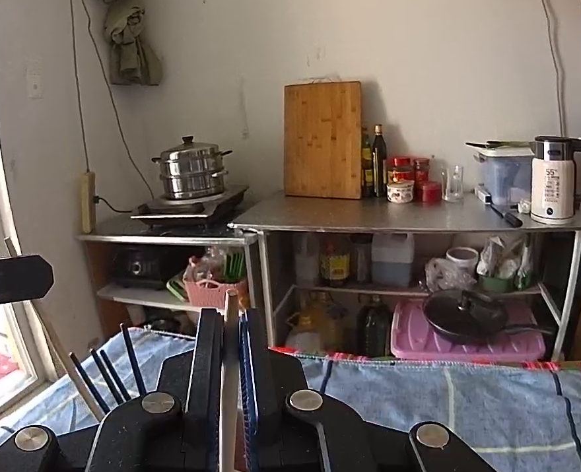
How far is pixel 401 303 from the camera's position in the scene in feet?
4.917

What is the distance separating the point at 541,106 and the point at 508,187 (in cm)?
40.7

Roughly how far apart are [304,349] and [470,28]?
1.383 m

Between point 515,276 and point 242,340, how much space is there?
1517 mm

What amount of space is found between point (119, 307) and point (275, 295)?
704 mm

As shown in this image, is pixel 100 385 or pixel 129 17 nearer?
pixel 100 385

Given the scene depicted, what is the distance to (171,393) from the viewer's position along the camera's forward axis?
0.276ft

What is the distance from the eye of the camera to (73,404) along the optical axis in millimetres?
471

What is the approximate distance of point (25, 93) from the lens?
113.4 cm

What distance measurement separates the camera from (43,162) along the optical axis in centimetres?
124.0

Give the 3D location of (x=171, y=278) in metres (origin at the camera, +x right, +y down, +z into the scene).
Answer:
(-0.455, 0.165, 1.513)

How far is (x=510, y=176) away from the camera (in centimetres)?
121.1

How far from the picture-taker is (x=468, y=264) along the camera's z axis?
140.2 cm

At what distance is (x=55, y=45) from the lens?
1216 millimetres

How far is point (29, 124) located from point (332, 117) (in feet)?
3.659

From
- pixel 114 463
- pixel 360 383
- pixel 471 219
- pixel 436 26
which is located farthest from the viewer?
pixel 436 26

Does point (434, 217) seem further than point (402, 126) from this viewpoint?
No

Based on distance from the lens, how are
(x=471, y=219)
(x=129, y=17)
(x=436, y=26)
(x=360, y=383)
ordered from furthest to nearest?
1. (x=129, y=17)
2. (x=436, y=26)
3. (x=471, y=219)
4. (x=360, y=383)

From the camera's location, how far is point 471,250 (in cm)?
147.1

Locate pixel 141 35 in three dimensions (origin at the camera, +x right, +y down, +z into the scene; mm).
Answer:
(-650, -915, 1592)

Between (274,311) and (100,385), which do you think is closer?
(100,385)

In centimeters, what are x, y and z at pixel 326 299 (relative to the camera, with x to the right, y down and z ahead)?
(15.0, 25.7, 164.5)

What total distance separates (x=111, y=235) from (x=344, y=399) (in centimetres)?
116.4
